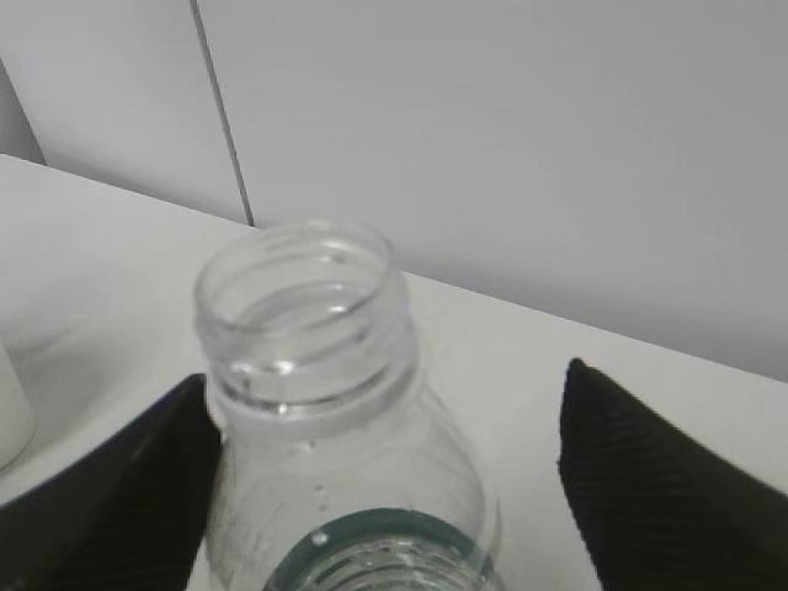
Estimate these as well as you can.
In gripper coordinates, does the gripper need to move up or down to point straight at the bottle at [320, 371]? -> Down.
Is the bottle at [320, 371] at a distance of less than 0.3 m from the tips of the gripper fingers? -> Yes.
